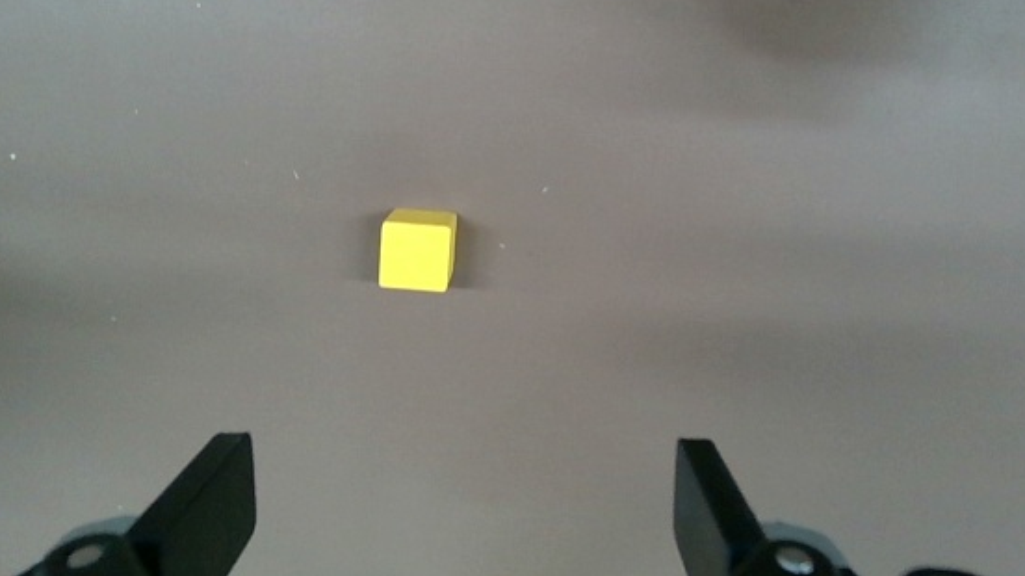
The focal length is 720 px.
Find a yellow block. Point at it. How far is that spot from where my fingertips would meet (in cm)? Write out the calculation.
Where the fingertips would meet: at (471, 456), depth ≈ 16.4 cm
Yellow block: at (416, 255), depth ≈ 51.6 cm
Ahead = object depth − fingertip depth = 51.6 − 16.4 = 35.2 cm
Right of the fingertips ≈ -6.2 cm
Down from the fingertips ≈ -1.6 cm
Total distance = √(ahead² + right² + down²) = √(35.2² + (-6.2)² + (-1.6)²) = 35.8 cm
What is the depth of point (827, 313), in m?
0.574
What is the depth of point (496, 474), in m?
0.603
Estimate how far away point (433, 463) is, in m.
0.602
